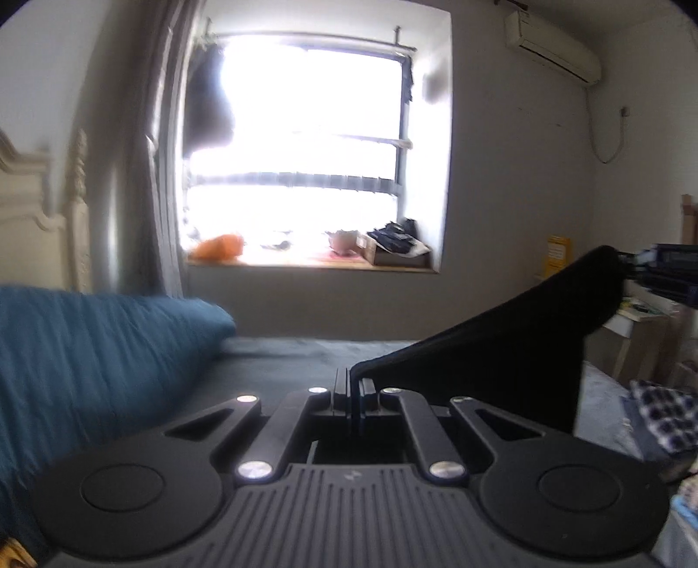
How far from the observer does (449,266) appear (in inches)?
71.78

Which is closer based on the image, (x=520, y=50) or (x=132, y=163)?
(x=132, y=163)

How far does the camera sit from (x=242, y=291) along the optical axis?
1.70m

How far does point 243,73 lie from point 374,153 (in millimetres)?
1139

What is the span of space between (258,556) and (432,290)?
1.86 m

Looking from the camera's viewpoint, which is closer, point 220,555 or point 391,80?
point 220,555

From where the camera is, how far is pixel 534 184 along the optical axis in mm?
1786

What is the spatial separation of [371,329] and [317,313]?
31.6 cm

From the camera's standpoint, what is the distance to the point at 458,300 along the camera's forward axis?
1865mm

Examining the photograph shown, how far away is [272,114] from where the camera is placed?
1.93 metres

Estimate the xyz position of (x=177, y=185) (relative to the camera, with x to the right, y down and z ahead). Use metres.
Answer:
(-0.922, -0.637, 1.465)

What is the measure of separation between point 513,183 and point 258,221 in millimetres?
1674

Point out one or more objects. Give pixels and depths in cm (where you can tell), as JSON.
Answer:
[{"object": "white desk", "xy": [641, 315]}, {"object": "black garment", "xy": [515, 345]}, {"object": "blue quilt", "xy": [87, 350], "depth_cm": 49.7}, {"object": "window sill", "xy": [314, 262]}]

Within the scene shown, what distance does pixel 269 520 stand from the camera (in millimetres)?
49

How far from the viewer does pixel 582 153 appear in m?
1.79

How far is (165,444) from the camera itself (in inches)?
2.55

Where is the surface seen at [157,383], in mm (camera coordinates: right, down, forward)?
(-408, 160, 586)

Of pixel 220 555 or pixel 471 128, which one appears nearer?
pixel 220 555
